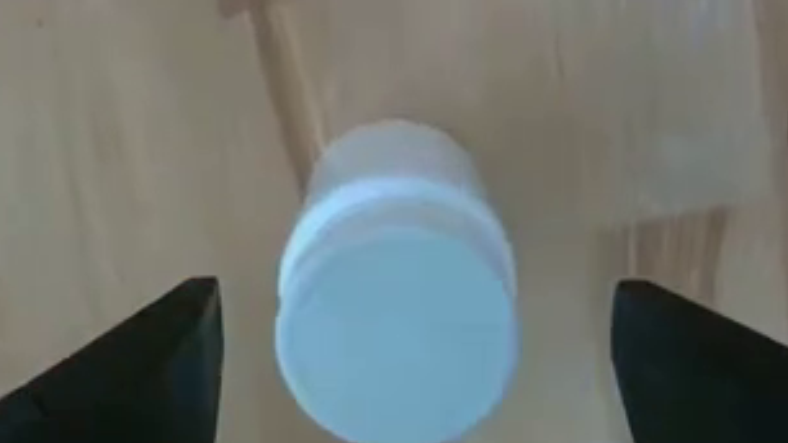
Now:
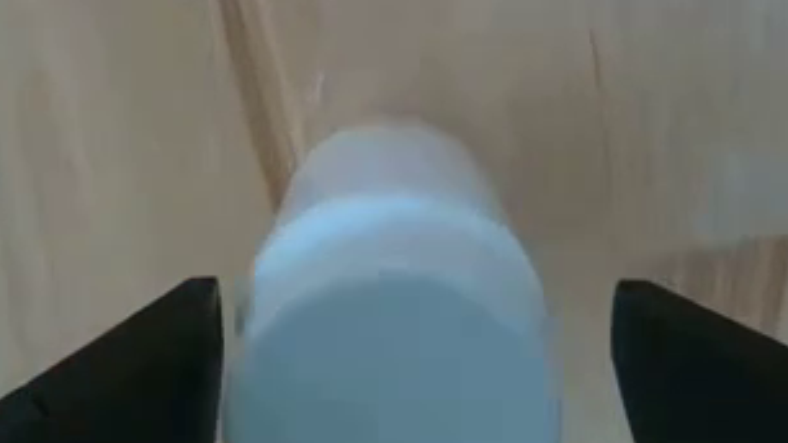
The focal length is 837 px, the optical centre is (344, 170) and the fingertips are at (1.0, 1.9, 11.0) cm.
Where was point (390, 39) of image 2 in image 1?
[392, 51]
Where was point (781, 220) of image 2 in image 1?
[714, 191]
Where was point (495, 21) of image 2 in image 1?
[477, 34]
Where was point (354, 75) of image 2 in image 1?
[365, 79]
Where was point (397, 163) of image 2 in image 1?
[399, 153]
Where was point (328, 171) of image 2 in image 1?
[343, 160]
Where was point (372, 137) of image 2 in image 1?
[378, 132]
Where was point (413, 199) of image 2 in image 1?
[412, 183]
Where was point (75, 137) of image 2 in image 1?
[137, 140]
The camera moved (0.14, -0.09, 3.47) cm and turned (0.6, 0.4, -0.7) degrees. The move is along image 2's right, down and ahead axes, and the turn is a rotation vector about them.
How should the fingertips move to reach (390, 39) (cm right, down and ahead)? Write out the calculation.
Same point in image 1: (392, 51)
Lens distortion: small
Without the rotation = (392, 51) rotated by (-0.6, -0.4, 0.7) degrees = (387, 61)
Disparity in y = 61 - 39 = 22 px
Pixels from centre = 61 - 170 = -109 px
Depth = (focal length · move down - pixels from centre · move ahead) / disparity = (837 · (-0.09) - (-109) · 3.47) / 22 = (-75.33 - (-378.23)) / 22 = 302.9 / 22 = 13.8 cm
Right of the camera = (x - centre x) · depth / focal length = (390 - 344) · 13.8 / 837 = 0.8 cm
Down from the camera = (y - centre y) · depth / focal length = (39 - 170) · 13.8 / 837 = -2.2 cm
Offset = (right, down, depth) - fingertips = (0.8, -2.2, 13.8) - (1.0, 1.9, 11.0) = (-0.2, -4.1, 2.8) cm
If I closed now, would that point be between the fingertips? no
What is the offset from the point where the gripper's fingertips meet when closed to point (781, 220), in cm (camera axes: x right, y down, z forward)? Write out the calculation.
Same point in image 1: (714, 191)
Lens distortion: small
Without the rotation = (714, 191) rotated by (-0.6, -0.4, 0.7) degrees = (707, 204)
Disparity in x = 707 - 781 = -74 px
Pixels from centre = 707 - 344 = 363 px
Depth = (focal length · move right - pixels from centre · move ahead) / disparity = (837 · 0.14 - 363 · 3.47) / (-74) = (117.18 - 1259.61) / (-74) = -1142.43 / (-74) = 15.4 cm
Right of the camera = (x - centre x) · depth / focal length = (781 - 344) · 15.4 / 837 = 8.0 cm
Down from the camera = (y - centre y) · depth / focal length = (220 - 170) · 15.4 / 837 = 0.9 cm
Offset = (right, down, depth) - fingertips = (8.0, 0.9, 15.4) - (1.0, 1.9, 11.0) = (7.0, -1.0, 4.4) cm
If I closed now, would that point be between the fingertips? no
